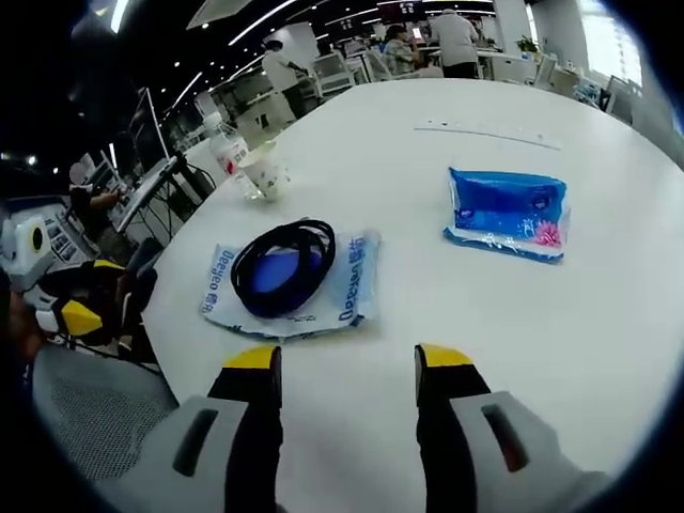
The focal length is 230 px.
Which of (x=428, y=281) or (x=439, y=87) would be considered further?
(x=439, y=87)

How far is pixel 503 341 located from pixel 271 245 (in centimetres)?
24.4

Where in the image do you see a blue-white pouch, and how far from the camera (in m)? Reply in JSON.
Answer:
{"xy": [353, 279], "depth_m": 0.194}

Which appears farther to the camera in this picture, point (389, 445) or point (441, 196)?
point (441, 196)

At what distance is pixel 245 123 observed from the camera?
4.158 m

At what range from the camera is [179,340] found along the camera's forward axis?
8.81 inches

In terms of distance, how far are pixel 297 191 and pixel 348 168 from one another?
0.286ft

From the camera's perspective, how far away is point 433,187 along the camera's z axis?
0.813 ft

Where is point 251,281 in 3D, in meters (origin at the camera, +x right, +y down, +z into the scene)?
(-0.098, 0.030, 0.222)

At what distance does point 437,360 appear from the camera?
92 mm

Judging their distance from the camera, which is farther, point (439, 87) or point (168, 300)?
point (439, 87)

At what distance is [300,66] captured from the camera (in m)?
2.281

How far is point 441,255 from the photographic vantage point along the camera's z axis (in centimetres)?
18.9

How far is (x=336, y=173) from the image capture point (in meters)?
0.334

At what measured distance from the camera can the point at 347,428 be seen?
0.124 meters

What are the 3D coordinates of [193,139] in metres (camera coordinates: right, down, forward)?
(-3.519, -2.637, 3.906)

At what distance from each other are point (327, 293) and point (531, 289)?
7.05 inches

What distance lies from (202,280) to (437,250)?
0.307 meters
